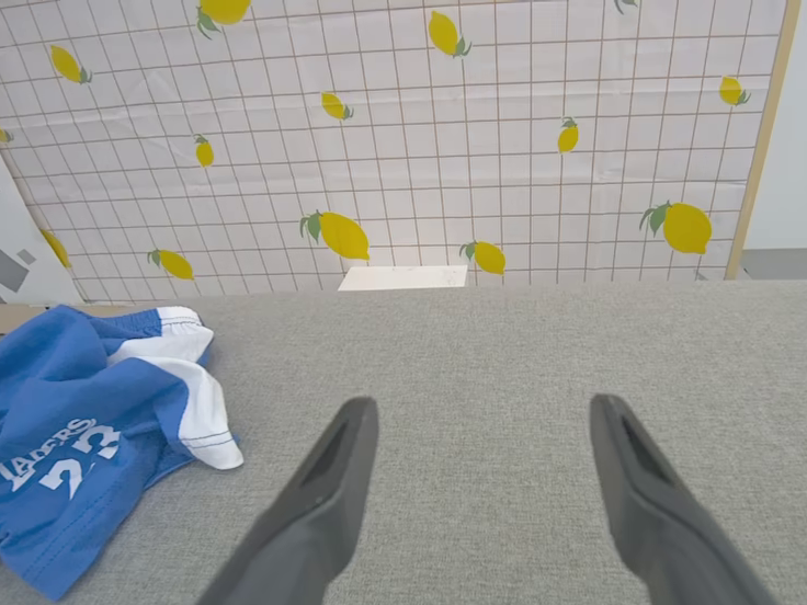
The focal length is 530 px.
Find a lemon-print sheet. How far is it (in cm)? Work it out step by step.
Position in the image: (257, 144)
Edges: (0, 150), (754, 150)
Size in pixels = 754 - 0 = 754 px
True size ≈ 123.0 cm
Distance = focal length × true size / size in pixels = 530 × 123.0 / 754 = 86.5 cm
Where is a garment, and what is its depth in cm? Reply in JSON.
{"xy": [81, 409], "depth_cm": 25.0}
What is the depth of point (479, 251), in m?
0.932
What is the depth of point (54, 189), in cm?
91.7
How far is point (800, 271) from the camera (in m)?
1.076
